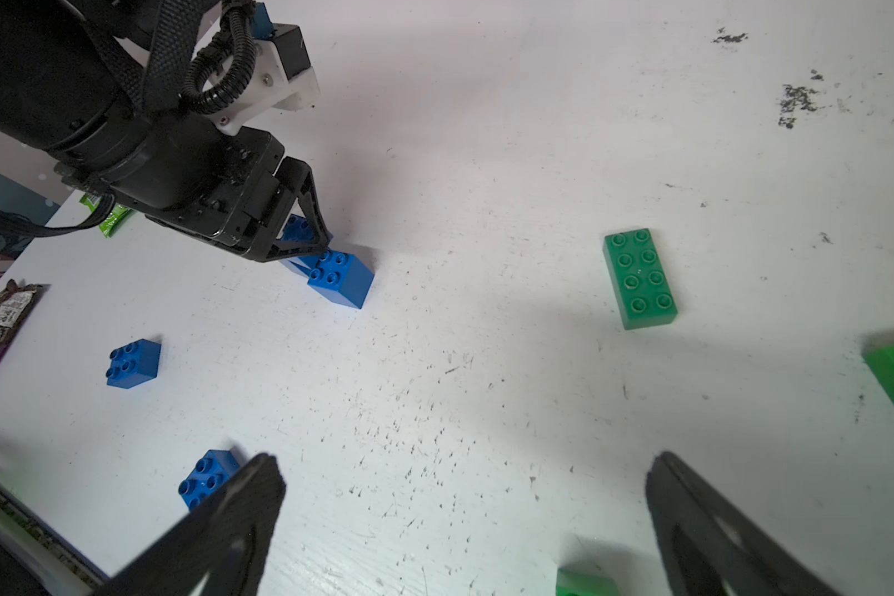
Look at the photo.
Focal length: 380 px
Someone who gets it wrong says the blue square brick at pixel (339, 278) is on which side of the gripper in the camera view, right or left?
Options: left | right
Answer: right
Suppose each object is pasted where the other one was. Is the small blue brick at pixel (135, 361) now to the right or left of the blue square brick at pixel (339, 278)?
Options: right | left
Answer: right
